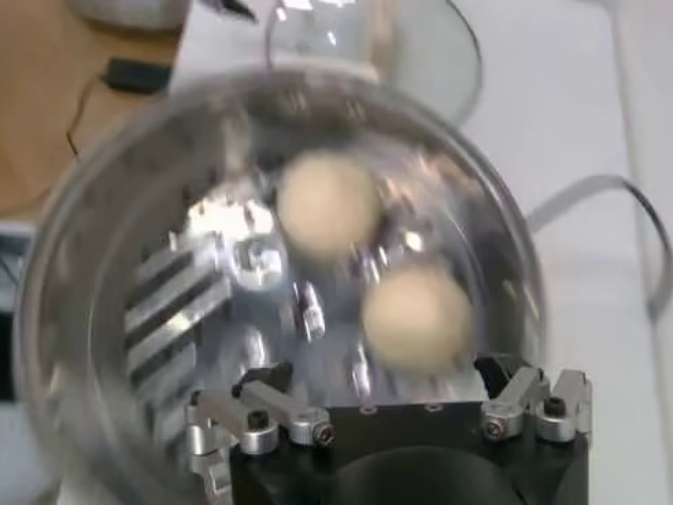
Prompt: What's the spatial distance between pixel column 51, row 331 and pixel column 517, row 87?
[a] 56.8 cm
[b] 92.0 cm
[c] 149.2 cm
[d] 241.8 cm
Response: a

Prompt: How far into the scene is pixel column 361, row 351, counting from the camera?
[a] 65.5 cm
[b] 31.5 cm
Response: b

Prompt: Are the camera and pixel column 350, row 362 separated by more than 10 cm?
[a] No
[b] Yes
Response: b

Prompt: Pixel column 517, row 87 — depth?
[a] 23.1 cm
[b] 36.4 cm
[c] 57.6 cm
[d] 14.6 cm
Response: c

